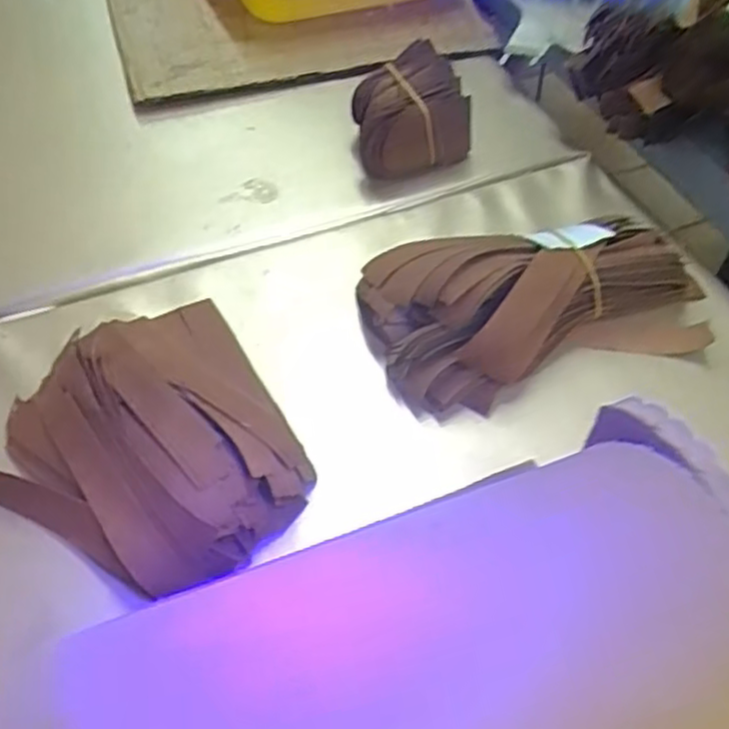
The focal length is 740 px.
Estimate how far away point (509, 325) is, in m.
0.354
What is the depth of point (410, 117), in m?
0.441
